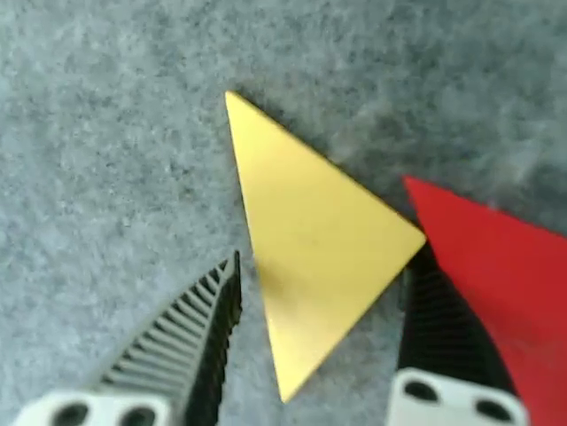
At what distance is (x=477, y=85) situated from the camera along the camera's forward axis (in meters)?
0.102

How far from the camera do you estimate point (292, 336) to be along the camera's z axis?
12.3cm

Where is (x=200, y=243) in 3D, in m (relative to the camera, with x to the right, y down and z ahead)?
(-0.026, 0.009, 0.128)

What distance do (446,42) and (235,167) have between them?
66 millimetres

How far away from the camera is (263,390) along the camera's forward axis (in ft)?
0.438

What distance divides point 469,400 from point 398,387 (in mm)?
12

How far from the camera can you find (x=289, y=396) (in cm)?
12.7

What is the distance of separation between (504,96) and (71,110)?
127 millimetres

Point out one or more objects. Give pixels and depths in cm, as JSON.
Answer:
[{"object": "red triangle", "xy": [504, 275], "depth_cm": 11.0}, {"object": "yellow triangle", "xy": [310, 256], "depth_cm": 11.7}]

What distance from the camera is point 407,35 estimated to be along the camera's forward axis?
0.339 ft

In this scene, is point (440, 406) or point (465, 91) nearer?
point (440, 406)

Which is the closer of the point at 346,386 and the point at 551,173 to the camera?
the point at 551,173

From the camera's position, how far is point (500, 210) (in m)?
0.107

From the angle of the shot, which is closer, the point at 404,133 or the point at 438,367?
the point at 438,367

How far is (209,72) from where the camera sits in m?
0.116

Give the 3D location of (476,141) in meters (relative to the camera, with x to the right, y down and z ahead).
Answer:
(0.051, -0.019, 0.105)

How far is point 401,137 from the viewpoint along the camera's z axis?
10.8 centimetres

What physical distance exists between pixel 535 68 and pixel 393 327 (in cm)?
7.9
